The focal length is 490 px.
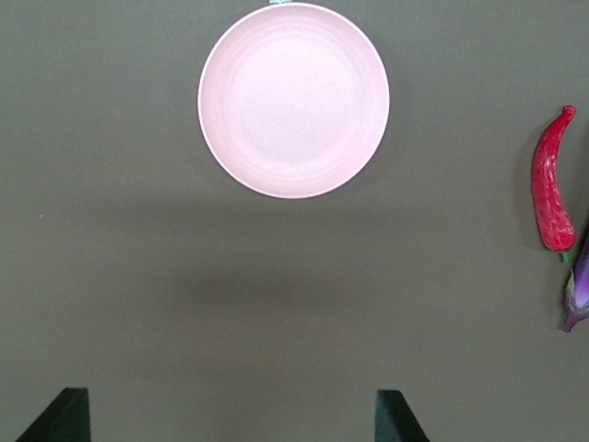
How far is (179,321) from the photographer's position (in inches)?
22.55

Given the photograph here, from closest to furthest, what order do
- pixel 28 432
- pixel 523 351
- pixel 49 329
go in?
1. pixel 28 432
2. pixel 49 329
3. pixel 523 351

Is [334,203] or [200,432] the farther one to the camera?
[200,432]

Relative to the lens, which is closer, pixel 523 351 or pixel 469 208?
pixel 469 208

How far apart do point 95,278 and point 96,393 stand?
0.153 m

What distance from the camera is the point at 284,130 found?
20.39 inches

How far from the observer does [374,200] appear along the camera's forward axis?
0.551 metres

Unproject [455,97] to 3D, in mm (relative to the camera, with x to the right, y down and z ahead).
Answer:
(173, -133, 530)

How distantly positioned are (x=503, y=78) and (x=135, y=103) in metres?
0.395

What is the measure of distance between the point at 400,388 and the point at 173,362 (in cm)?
28.2

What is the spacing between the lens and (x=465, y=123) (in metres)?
0.538

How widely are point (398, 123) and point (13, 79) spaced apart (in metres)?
0.419

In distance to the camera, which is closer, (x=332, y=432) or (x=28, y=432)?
(x=28, y=432)

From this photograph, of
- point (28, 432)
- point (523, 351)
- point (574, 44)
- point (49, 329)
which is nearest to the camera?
point (28, 432)

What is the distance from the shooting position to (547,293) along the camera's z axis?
1.937 ft

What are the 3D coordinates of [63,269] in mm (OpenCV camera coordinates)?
(-272, 57, 551)

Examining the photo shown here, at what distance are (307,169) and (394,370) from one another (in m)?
0.271

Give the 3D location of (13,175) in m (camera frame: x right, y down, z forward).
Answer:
(-0.317, -0.051, 0.523)

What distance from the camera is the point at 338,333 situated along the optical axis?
1.923 ft

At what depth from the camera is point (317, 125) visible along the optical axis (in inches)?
20.39

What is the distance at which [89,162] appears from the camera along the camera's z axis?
0.524 metres

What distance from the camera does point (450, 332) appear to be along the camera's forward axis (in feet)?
1.946

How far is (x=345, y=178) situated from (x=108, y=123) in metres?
0.265
